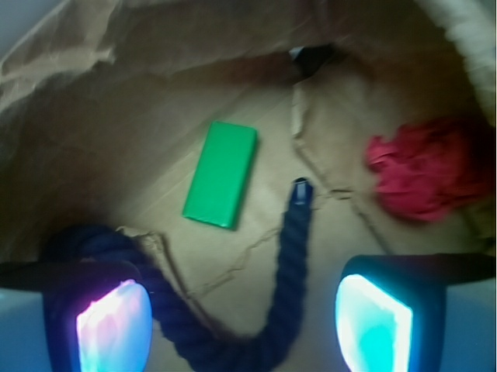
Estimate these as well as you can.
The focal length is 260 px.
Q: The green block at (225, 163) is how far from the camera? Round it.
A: Roughly 15 cm.
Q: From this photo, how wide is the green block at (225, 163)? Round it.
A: Roughly 3 cm.
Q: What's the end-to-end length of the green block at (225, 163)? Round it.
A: Roughly 6 cm.
